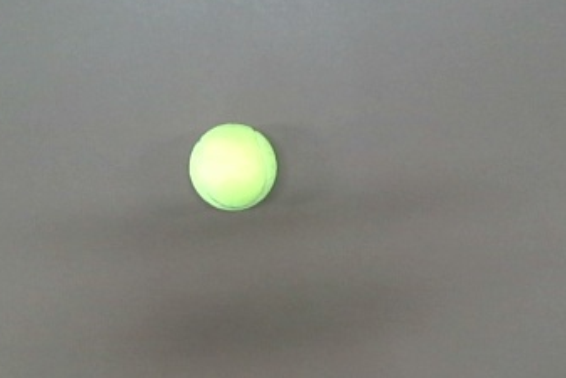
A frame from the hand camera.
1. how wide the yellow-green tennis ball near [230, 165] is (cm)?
6.4 centimeters
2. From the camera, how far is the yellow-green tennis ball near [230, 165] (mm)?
It's 474 millimeters away.
